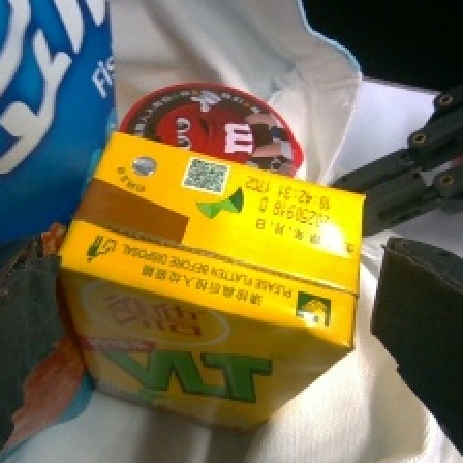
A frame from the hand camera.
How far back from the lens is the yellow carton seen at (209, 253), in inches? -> about 3.8 in
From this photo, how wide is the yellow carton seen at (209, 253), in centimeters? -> about 6.1 cm
